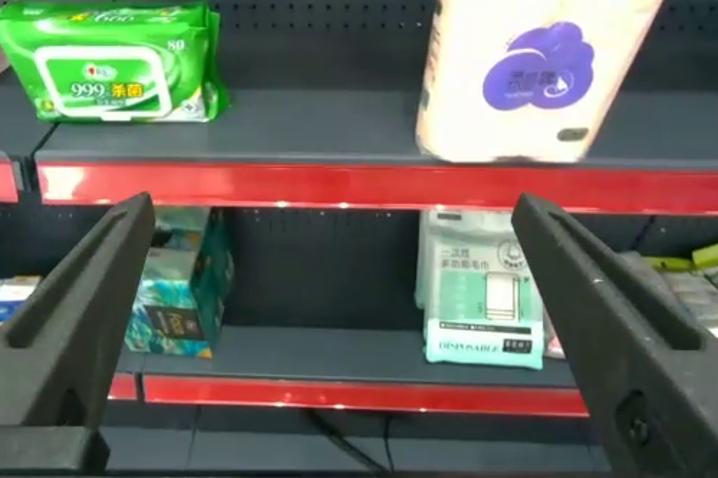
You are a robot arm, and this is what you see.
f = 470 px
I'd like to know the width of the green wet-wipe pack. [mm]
Just about 108 mm.
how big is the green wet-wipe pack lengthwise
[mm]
Looks like 183 mm.
